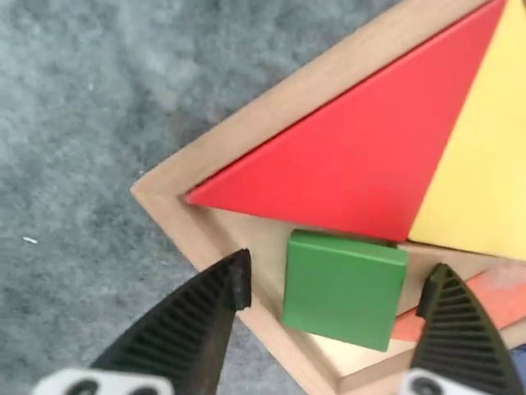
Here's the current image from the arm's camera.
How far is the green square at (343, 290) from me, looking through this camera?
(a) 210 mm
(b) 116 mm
b
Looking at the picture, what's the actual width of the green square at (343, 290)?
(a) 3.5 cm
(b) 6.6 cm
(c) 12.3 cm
a
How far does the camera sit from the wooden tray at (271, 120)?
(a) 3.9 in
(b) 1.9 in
a
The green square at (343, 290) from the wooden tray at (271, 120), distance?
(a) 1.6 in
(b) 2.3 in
b
